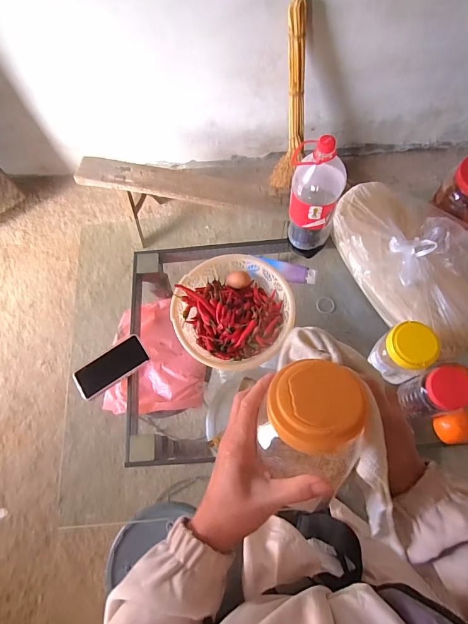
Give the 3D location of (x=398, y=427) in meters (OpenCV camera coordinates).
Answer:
(0.152, 0.107, 0.346)

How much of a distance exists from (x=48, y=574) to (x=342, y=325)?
1.33 metres

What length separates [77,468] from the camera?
1324mm

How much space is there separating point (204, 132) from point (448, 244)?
1.17 meters

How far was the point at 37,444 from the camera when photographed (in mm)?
1346

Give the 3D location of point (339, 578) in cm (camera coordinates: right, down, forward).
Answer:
(11.2, 28.2, 39.6)

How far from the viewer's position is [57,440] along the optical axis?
1346 mm

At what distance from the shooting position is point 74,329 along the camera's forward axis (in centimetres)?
151.3

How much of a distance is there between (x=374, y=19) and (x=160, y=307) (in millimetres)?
1175

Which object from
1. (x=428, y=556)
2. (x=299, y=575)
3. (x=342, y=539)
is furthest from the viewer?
(x=342, y=539)

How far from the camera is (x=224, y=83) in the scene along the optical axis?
1411 millimetres

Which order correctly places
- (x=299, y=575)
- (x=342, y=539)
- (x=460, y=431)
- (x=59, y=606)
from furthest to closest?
(x=59, y=606) > (x=460, y=431) > (x=342, y=539) > (x=299, y=575)

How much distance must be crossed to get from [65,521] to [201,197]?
1208 mm

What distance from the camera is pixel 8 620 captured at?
3.792 ft

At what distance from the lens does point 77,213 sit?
1.75 m

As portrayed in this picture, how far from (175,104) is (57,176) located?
75.9 cm

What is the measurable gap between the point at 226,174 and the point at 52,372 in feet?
3.86

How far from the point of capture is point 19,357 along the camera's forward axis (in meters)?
1.48

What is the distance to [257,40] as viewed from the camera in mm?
1282

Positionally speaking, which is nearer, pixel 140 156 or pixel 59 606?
pixel 59 606

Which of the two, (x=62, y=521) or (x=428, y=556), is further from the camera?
(x=62, y=521)

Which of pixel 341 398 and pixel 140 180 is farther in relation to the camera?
pixel 140 180

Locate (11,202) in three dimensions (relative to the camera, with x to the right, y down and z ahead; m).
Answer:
(-0.992, -0.487, 1.668)
